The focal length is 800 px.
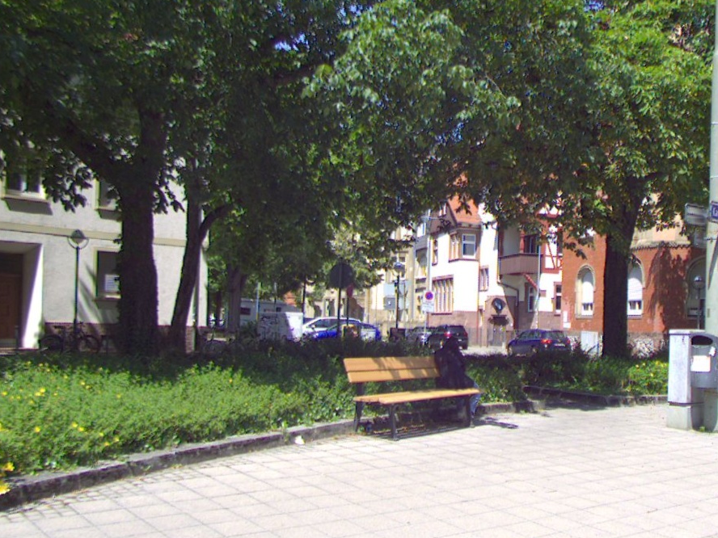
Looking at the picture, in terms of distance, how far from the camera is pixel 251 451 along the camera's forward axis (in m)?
7.50

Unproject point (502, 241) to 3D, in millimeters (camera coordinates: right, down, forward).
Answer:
(10388, -1884, 57670)

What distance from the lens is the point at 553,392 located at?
14748 mm

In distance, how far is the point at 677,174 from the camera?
14.1 metres

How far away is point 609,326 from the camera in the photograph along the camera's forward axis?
19.6 metres

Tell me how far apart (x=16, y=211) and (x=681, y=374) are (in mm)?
22333

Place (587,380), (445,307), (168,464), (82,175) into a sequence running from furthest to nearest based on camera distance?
(445,307)
(587,380)
(82,175)
(168,464)

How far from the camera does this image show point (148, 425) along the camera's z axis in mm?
6919

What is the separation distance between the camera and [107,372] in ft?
29.5

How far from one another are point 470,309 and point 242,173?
46.4 metres

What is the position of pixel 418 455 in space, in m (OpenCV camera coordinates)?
(0.58, 1.73, 7.60)

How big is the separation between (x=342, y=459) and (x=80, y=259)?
22711mm

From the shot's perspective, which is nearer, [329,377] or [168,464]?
[168,464]

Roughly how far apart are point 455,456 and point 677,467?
2221 millimetres

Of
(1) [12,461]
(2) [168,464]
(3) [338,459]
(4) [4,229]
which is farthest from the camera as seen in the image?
(4) [4,229]

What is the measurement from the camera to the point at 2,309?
88.4 ft

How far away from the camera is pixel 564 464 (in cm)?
746

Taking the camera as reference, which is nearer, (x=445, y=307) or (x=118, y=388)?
(x=118, y=388)

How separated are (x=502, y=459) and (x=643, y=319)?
31138 millimetres

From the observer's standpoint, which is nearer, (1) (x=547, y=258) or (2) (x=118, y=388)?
(2) (x=118, y=388)

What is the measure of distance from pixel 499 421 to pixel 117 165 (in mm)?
6560

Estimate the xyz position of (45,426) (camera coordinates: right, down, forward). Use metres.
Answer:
(-2.34, 1.14, 6.10)

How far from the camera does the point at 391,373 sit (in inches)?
361
